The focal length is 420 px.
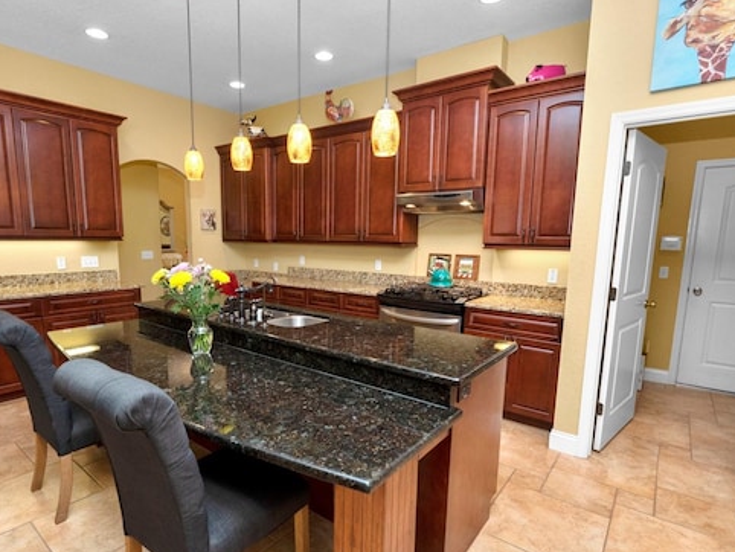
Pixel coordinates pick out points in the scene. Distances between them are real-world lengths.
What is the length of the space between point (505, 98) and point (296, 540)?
10.8 feet

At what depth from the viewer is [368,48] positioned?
3887 millimetres

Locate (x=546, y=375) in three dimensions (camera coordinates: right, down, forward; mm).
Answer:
(1278, 733, 3082)

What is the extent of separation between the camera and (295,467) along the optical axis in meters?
1.13

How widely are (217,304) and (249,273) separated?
3.92 meters

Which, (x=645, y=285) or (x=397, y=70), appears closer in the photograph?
(x=645, y=285)

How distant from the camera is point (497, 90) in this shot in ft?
11.2

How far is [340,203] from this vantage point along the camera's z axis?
4525mm

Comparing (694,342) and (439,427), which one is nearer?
(439,427)

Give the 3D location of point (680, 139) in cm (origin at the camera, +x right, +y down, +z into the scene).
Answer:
(292, -126, 426)

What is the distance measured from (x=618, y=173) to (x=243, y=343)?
8.04ft

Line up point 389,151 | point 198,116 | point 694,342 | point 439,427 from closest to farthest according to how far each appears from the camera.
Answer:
point 439,427, point 389,151, point 694,342, point 198,116

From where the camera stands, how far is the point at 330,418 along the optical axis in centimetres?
141

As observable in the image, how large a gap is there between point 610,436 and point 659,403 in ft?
3.81

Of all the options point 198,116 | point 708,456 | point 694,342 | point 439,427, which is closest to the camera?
point 439,427

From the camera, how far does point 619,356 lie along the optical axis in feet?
9.85

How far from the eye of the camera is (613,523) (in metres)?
2.17

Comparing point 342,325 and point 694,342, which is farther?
point 694,342

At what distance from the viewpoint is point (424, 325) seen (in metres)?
3.49

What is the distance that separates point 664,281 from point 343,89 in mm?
3902

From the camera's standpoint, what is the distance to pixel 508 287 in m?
3.85

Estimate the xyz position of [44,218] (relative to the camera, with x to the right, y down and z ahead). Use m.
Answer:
(-2.94, -0.51, 3.69)

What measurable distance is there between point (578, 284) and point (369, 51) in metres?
2.72
